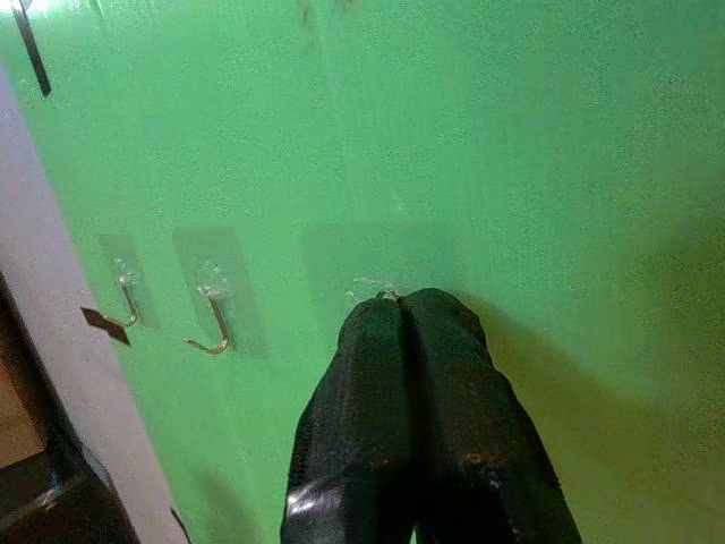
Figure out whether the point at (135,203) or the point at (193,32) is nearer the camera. I'd say the point at (193,32).
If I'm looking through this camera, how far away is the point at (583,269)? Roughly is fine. 3 in.
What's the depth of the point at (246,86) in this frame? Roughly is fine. It's roughly 5 in from the lens.
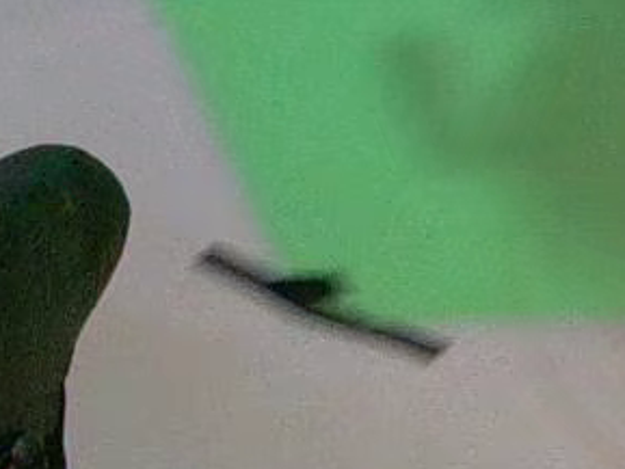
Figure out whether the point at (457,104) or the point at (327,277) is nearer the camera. I'd say the point at (457,104).
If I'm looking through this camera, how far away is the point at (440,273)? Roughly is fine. 15 in.
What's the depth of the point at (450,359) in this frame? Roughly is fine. It's roughly 17 in from the lens.
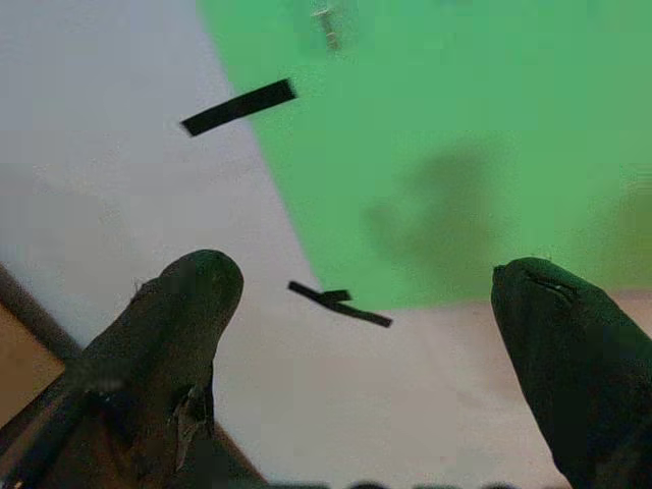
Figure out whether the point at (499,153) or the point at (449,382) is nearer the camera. I'd say the point at (499,153).
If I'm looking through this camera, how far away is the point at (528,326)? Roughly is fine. 3 in.
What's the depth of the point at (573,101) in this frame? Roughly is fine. It's roughly 11 in from the lens.
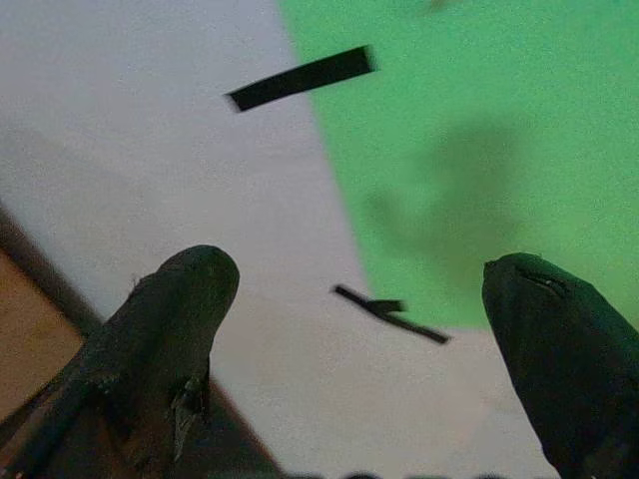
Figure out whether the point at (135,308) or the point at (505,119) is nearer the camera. I'd say the point at (135,308).
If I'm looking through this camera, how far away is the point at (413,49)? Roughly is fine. 10 in.
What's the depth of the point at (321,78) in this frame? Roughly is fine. It's roughly 11 in from the lens.
